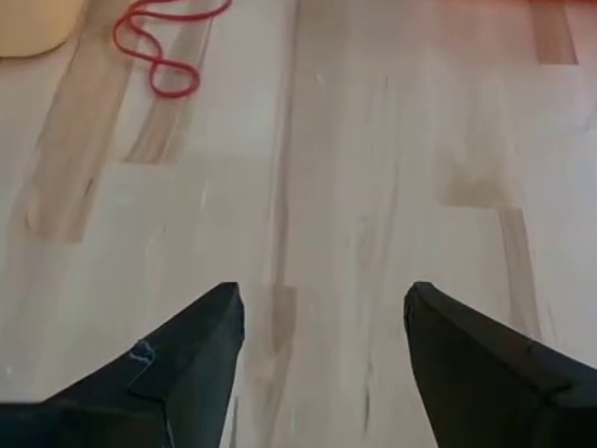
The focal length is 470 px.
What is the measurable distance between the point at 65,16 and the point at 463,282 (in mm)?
269

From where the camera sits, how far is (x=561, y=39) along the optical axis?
279 millimetres

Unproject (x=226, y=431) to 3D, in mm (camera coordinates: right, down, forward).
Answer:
(-30, 86, 191)

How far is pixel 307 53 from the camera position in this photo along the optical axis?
280 mm

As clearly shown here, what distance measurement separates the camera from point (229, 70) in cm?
27.6

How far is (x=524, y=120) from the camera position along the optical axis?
0.25 m

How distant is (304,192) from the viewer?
23.9 cm

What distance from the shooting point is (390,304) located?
21.3 centimetres

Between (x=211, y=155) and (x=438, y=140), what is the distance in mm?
122

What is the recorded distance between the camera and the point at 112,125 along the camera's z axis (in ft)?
0.86

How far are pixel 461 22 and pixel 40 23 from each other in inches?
9.82

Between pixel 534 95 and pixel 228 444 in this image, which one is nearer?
pixel 228 444

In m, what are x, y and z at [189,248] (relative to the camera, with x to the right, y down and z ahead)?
(-0.053, 0.012, 0.228)

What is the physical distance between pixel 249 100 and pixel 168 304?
0.12 m

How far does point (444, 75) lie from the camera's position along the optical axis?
26.9 cm

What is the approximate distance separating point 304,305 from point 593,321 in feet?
0.42

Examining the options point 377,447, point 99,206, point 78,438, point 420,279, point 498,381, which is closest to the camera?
point 78,438

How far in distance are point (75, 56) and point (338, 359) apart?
241 millimetres

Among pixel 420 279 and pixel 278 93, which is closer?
pixel 420 279

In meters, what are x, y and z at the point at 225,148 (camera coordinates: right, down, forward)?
(-0.040, -0.041, 0.252)

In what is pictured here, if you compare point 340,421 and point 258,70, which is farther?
point 258,70

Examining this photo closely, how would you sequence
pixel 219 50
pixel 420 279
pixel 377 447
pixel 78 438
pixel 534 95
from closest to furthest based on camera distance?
pixel 78 438 < pixel 377 447 < pixel 420 279 < pixel 534 95 < pixel 219 50

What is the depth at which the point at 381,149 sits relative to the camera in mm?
249
